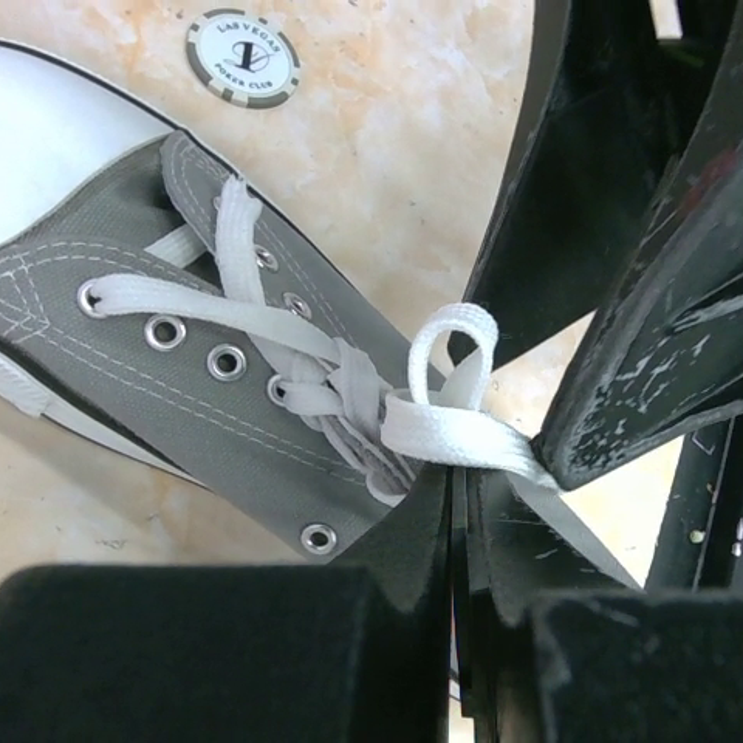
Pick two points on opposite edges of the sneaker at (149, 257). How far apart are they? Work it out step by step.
True span ≈ 8.5 cm
Opposite edges: (35, 414), (221, 159)
Span in pixels = √((221 − 35)² + (414 − 159)²) = 316 px
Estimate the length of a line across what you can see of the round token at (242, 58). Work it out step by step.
True span ≈ 3.9 cm
Opposite edges: (189, 58), (297, 58)
Span in pixels = 297 − 189 = 108 px
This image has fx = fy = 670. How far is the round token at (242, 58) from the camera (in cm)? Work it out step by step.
Distance = focal length × true span ÷ span in pixels = 670 × 3.9 ÷ 108 = 24.2 cm
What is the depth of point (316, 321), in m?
0.178
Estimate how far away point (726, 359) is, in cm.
12.9
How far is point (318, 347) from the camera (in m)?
0.157
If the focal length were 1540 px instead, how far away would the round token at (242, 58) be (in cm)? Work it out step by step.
Distance = focal length × true span ÷ span in pixels = 1540 × 3.9 ÷ 108 = 55.6 cm
